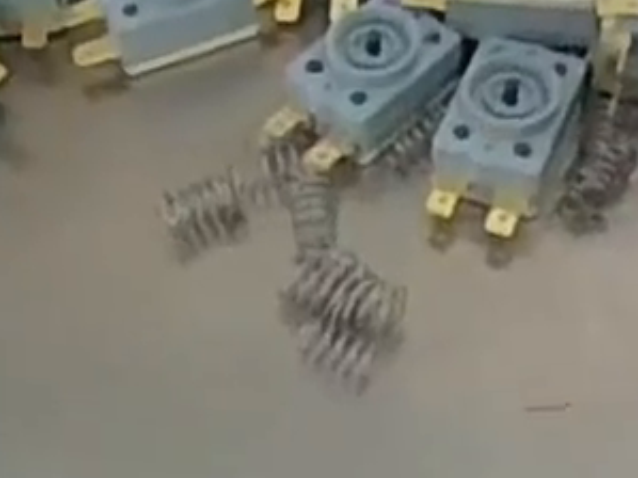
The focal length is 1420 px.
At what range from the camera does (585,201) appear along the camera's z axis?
0.33m

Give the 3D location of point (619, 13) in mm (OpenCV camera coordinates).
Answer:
(71, -53, 333)

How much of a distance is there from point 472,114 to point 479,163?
12 millimetres

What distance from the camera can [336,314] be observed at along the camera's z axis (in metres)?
0.31

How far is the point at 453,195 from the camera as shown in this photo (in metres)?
0.33

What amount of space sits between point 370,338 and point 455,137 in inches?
2.09

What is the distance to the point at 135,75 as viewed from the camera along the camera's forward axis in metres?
0.37

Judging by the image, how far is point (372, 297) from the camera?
313 mm

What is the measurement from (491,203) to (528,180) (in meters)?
0.01

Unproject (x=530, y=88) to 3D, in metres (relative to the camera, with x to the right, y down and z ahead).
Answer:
(0.049, -0.035, 0.331)

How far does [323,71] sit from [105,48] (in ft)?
0.20

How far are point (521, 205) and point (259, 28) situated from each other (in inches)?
3.72

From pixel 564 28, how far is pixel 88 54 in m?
0.12

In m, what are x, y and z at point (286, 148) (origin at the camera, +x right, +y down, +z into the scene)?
(-0.008, -0.022, 0.342)

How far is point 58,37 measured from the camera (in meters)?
0.38

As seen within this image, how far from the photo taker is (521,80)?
1.090 feet

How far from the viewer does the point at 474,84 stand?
0.33m

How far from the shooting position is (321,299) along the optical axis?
1.029 ft
